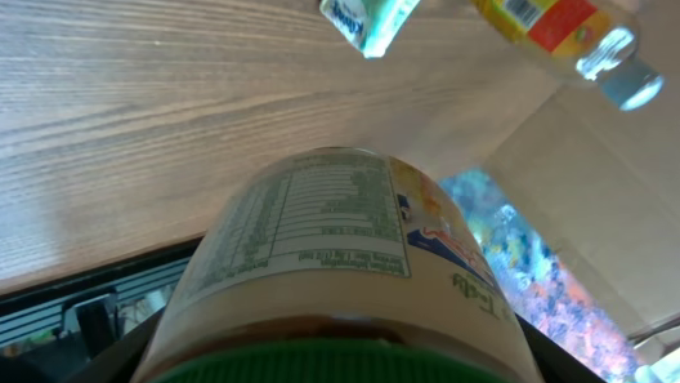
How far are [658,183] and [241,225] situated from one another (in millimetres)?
860

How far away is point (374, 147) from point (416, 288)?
1.543 ft

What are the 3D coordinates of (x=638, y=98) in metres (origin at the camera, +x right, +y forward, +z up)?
(0.206, 0.289, 0.064)

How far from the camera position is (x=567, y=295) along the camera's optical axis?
896 mm

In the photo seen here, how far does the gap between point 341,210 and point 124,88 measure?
221 millimetres

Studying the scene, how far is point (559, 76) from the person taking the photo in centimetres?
32.0

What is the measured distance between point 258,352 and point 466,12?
40.9 cm

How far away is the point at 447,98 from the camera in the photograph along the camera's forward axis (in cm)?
53.1

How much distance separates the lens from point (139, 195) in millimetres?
337

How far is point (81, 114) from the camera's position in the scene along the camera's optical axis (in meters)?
0.242

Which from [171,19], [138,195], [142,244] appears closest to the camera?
[171,19]

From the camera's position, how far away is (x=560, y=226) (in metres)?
0.852

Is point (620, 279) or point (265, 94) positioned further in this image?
point (620, 279)

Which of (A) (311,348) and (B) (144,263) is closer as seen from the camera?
(A) (311,348)

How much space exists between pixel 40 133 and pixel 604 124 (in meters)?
0.841

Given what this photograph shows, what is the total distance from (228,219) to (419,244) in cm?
4.0

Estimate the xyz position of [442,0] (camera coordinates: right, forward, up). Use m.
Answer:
(0.087, 0.354, 0.163)

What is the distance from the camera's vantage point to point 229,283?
6.6cm

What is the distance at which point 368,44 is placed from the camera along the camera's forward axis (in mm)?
258

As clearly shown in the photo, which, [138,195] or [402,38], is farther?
[402,38]

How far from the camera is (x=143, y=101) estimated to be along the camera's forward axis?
26.1cm

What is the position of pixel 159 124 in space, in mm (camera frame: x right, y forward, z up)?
(-125, 284, 46)

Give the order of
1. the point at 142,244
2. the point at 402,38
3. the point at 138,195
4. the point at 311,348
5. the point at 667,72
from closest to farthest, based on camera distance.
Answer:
the point at 311,348 < the point at 138,195 < the point at 402,38 < the point at 142,244 < the point at 667,72
